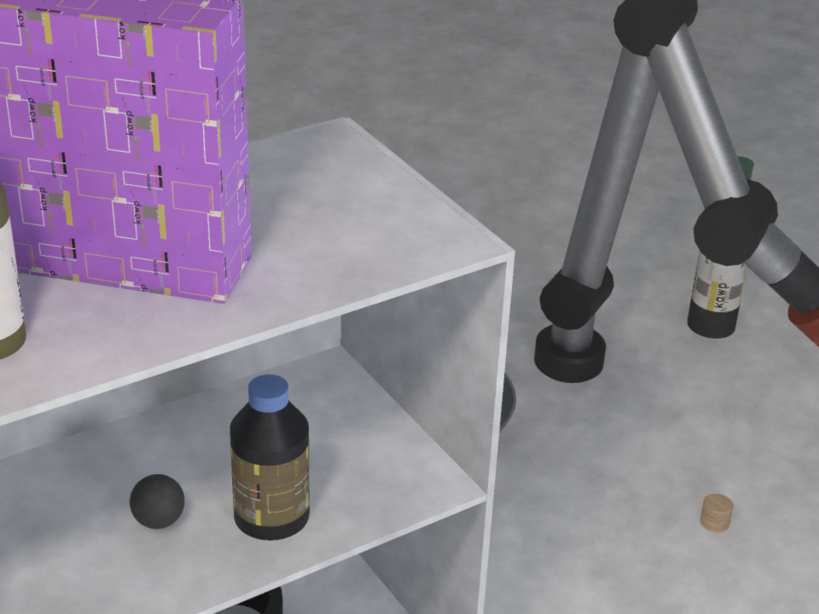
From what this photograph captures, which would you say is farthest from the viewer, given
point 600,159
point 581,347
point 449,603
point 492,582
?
point 581,347

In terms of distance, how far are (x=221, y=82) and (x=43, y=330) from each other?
206 millimetres

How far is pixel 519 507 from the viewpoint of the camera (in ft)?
5.076

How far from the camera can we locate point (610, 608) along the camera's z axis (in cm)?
143.2

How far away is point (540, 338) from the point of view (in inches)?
68.55

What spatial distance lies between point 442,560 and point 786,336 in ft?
2.294

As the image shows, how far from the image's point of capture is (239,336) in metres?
0.974

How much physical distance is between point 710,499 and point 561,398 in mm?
242

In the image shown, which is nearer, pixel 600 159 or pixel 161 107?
pixel 161 107

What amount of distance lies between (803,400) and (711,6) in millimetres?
1165

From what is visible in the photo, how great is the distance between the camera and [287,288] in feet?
3.355

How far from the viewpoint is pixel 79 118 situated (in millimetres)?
945

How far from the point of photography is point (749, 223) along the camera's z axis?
4.631 feet

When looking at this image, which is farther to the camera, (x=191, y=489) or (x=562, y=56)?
(x=562, y=56)

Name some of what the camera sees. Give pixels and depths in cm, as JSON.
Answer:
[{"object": "ball", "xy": [157, 501], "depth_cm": 113.1}, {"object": "bottle", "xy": [270, 462], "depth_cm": 110.5}]

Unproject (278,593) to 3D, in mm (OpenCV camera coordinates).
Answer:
(-121, 266, 1358)

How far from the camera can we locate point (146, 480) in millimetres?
1141

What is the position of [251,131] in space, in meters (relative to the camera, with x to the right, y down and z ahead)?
(-0.239, -0.265, 2.218)
